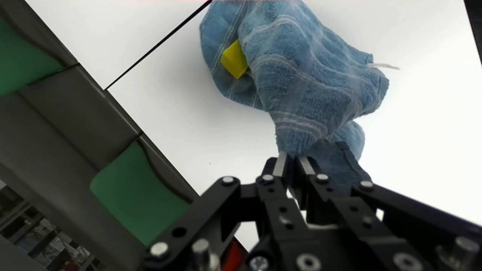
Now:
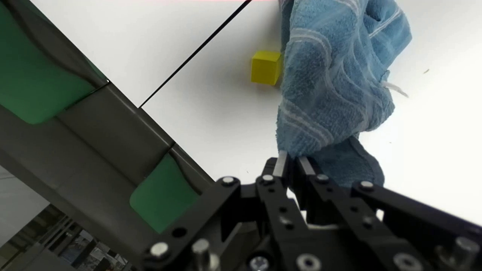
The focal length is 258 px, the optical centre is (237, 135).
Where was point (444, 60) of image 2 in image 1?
[390, 70]
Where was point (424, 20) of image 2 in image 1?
[374, 31]
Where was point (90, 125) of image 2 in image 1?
[56, 106]
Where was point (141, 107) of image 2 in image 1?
[106, 90]
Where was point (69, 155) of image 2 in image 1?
[31, 135]
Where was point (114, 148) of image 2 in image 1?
[80, 132]
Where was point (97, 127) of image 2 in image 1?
[63, 108]
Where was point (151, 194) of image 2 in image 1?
[114, 180]
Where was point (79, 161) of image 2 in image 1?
[41, 142]
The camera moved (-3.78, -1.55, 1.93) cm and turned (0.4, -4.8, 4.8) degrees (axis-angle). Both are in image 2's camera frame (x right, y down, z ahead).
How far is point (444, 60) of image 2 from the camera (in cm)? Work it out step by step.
Match in image 1: (390, 70)
Lens distortion: small
With the camera's turn undone = (390, 70) rotated by (-0.4, 4.8, -4.8) degrees = (414, 54)
Disparity in x = 414 - 444 = -30 px
Pixels from centre = 414 - 237 = 177 px
Depth = (focal length * move right - pixels from centre * move ahead) / disparity = (258 * (-3.78) - 177 * 1.93) / (-30) = (-975.24 - 341.61) / (-30) = -1316.85 / (-30) = 43.9 cm
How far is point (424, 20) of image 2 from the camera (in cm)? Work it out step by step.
Match in image 1: (374, 31)
Lens distortion: small
With the camera's turn undone = (374, 31) rotated by (-0.4, 4.8, -4.8) degrees = (393, 16)
Disparity in x = 393 - 424 = -31 px
Pixels from centre = 393 - 237 = 156 px
Depth = (focal length * move right - pixels from centre * move ahead) / disparity = (258 * (-3.78) - 156 * 1.93) / (-31) = (-975.24 - 301.08) / (-31) = -1276.32 / (-31) = 41.2 cm
